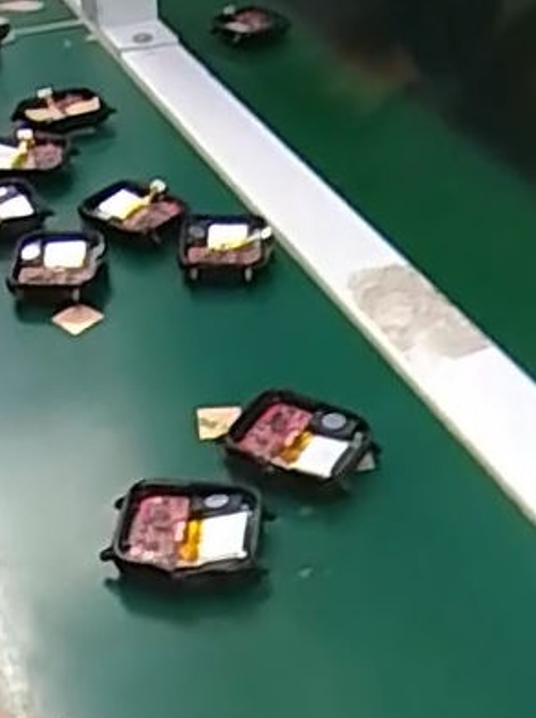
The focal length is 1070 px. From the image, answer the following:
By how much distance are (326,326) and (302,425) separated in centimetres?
7.3

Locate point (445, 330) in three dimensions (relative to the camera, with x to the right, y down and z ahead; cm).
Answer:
(6.8, -1.1, 41.9)

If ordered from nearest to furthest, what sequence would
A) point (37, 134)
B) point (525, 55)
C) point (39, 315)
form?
point (39, 315) < point (37, 134) < point (525, 55)

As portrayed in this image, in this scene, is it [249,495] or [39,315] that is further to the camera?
[39,315]

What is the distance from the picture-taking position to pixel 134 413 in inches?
17.58

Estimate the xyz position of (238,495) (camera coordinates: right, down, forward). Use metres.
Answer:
(-0.009, 0.042, 0.330)

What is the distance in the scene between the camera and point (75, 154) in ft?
1.724

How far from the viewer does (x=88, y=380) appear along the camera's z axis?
0.440 m

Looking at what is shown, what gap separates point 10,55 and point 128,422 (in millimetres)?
294

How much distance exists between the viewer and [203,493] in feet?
1.085

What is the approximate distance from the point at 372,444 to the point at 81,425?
0.497ft

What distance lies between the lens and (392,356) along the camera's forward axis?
1.328 feet

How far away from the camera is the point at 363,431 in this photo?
356mm

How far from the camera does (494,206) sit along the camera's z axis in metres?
1.119

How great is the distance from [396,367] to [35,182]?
0.201 meters

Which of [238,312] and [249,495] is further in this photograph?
[238,312]

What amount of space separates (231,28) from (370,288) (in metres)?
0.282

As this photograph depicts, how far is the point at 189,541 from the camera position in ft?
1.047

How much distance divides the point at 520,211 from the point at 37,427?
2.380 feet

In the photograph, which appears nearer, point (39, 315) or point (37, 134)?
point (39, 315)

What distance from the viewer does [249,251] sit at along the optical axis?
446 millimetres

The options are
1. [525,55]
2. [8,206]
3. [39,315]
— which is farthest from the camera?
[525,55]

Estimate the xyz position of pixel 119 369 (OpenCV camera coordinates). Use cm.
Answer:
(-6.0, 0.4, 43.6)
